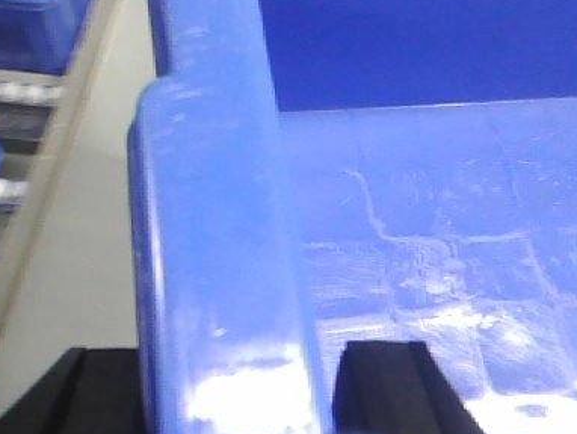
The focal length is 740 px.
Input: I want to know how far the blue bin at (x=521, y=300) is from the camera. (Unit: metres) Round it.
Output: 0.30 m
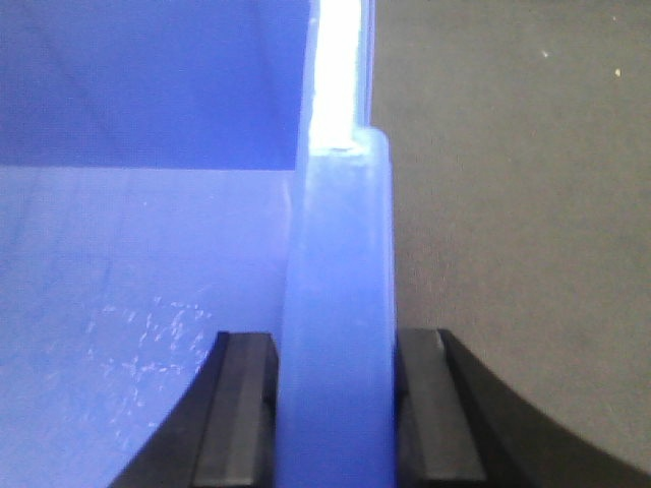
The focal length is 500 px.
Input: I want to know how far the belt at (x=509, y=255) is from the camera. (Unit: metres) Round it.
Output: 0.50 m
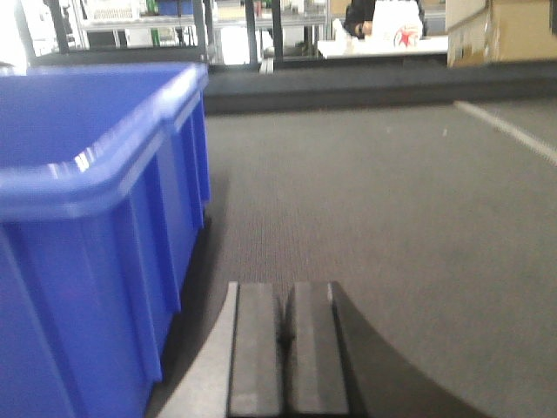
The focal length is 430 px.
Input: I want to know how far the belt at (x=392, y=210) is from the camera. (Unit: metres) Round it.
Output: 0.50 m
